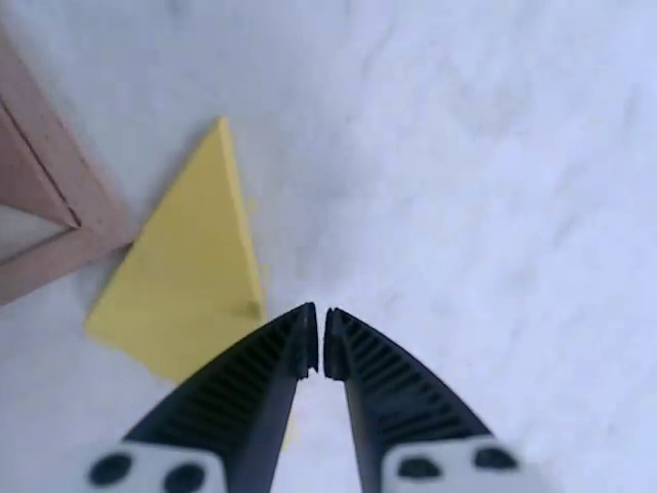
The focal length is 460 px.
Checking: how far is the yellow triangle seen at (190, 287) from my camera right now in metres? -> Estimated at 0.138 metres.
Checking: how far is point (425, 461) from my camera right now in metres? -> Estimated at 0.076 metres.
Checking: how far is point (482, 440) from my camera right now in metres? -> Estimated at 0.080 metres.
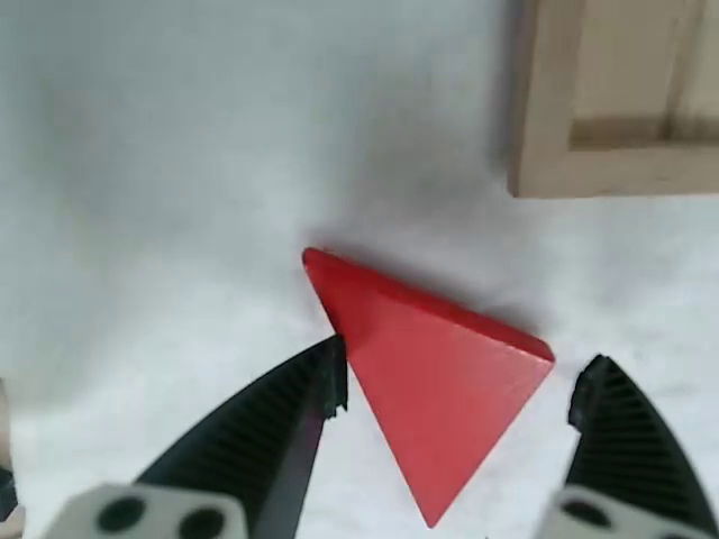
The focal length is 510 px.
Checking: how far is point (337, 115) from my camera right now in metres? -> Estimated at 0.119 metres.
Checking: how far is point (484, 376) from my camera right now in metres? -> Estimated at 0.137 metres.
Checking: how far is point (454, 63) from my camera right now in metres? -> Estimated at 0.118 metres.
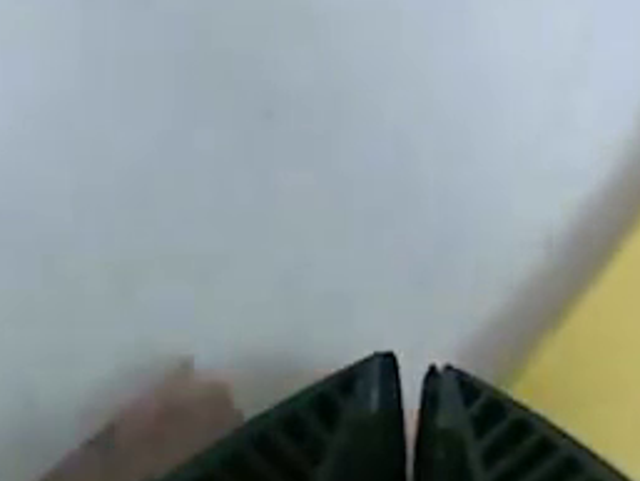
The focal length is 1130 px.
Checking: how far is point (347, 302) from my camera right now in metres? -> Estimated at 0.163 metres.
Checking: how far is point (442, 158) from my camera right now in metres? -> Estimated at 0.170 metres.
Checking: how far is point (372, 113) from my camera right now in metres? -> Estimated at 0.172 metres.
